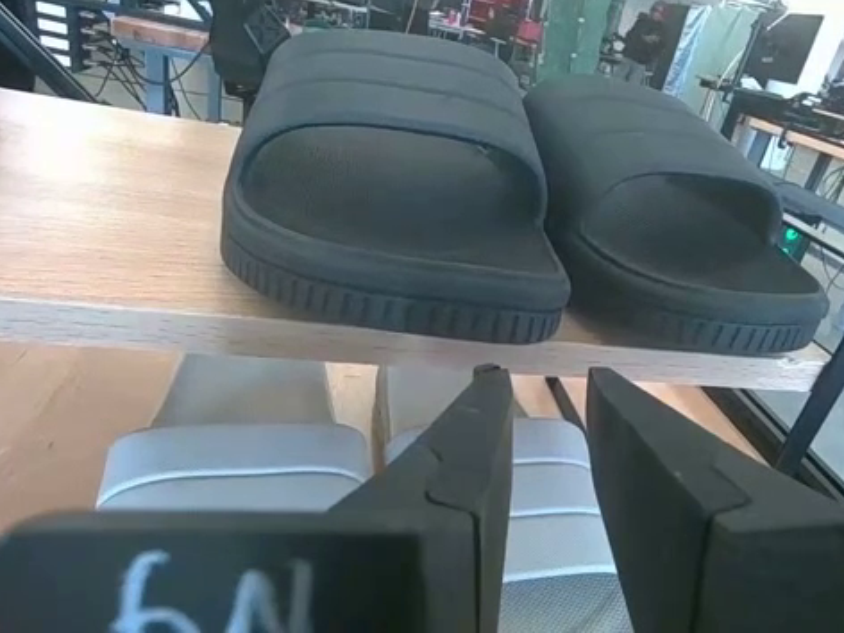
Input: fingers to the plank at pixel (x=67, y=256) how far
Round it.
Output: 13 cm
